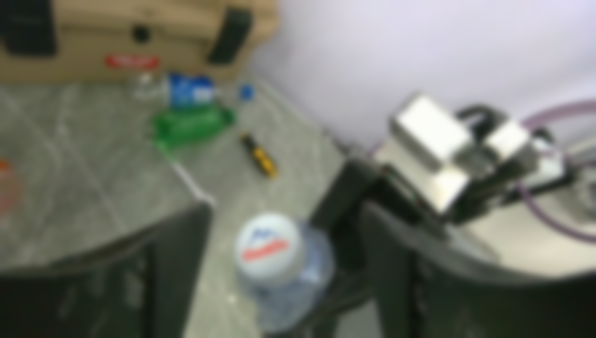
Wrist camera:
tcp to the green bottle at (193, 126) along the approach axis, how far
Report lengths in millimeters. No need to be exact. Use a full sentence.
Along where the gripper points, the separation between its tips and the green bottle at (193, 126) is 294 millimetres.

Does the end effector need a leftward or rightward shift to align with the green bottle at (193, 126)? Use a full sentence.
In this image, the green bottle at (193, 126) sits on the gripper's left.

